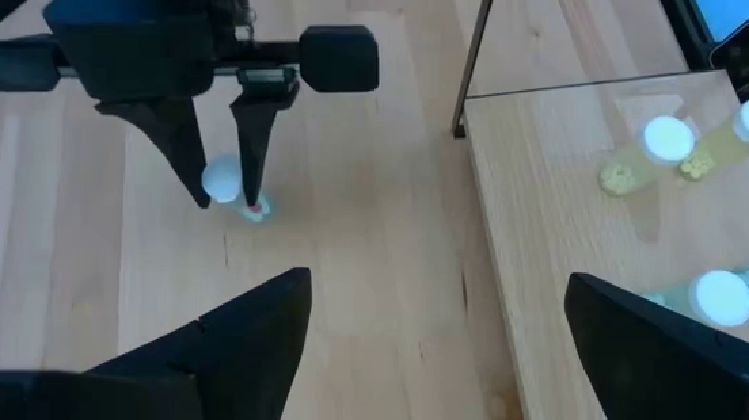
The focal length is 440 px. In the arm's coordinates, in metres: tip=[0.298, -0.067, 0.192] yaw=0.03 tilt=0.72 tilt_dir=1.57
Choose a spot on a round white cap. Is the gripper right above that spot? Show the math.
Round white cap: at (719, 294)
Where the gripper would land: (408, 352)
Error right in the image ≈ 0.143 m
Error up in the image ≈ 0.018 m
Image right, in the arm's axes = (cos(yaw), sin(yaw)) = (cos(0.03), sin(0.03)) = (1.000, 0.030)
Image up, in the arm's axes = (-sin(yaw), cos(yaw)) = (-0.030, 1.000)
Move = error right · image right + error up · image up = 0.143 · (1.000, 0.030) + 0.018 · (-0.030, 1.000) = (0.142, 0.022) m
Goal = tip + move = (0.298, -0.067) + (0.142, 0.022) = (0.440, -0.045) m
Length of the move = √(0.142² + 0.022²) = 0.144 m
Lined up (within 0.02 m)? 0.144 ≥ 0.02, so no
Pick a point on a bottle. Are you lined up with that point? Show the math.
Bottle: at (657, 151)
Where the gripper would land: (408, 352)
Error right in the image ≈ 0.126 m
Error up in the image ≈ 0.092 m
Image right, in the arm's axes = (cos(yaw), sin(yaw)) = (cos(0.03), sin(0.03)) = (1.000, 0.030)
Image up, in the arm's axes = (-sin(yaw), cos(yaw)) = (-0.030, 1.000)
Move = error right · image right + error up · image up = 0.126 · (1.000, 0.030) + 0.092 · (-0.030, 1.000) = (0.123, 0.096) m
Goal = tip + move = (0.298, -0.067) + (0.123, 0.096) = (0.421, 0.029) m
Length of the move = √(0.123² + 0.096²) = 0.156 m
Lined up (within 0.02 m)? 0.156 ≥ 0.02, so no
